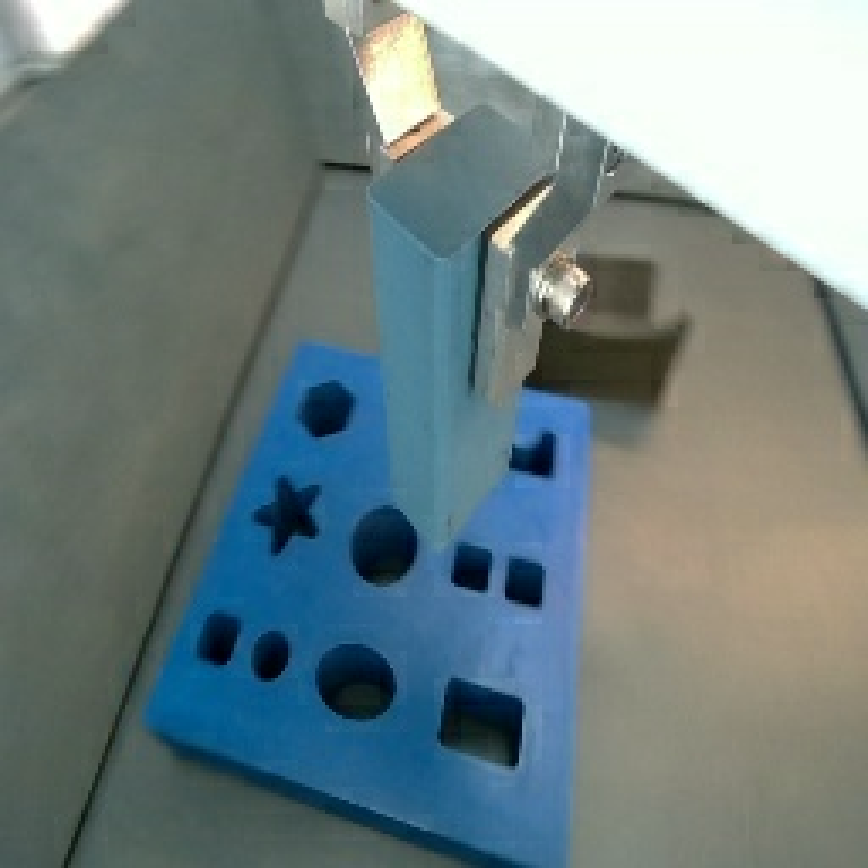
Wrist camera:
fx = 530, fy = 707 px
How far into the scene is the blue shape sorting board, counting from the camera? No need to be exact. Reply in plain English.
About 32 centimeters from the camera.

